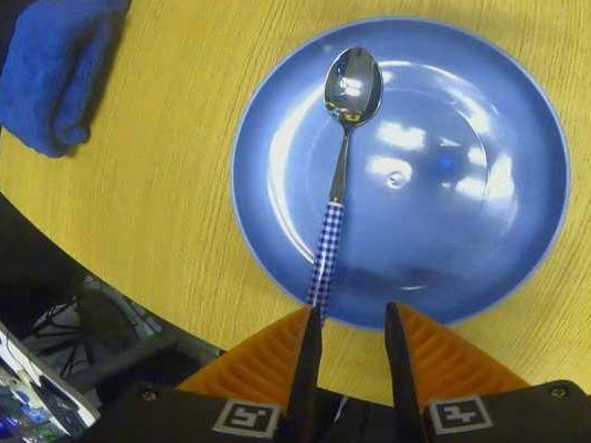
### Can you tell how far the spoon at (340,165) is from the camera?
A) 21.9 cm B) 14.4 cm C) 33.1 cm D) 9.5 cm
A)

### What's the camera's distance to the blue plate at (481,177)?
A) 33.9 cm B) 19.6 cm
B)

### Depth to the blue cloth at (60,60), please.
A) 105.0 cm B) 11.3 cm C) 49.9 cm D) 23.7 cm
D)

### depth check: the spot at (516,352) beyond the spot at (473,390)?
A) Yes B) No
A)

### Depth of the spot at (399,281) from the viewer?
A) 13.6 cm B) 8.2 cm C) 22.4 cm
C)

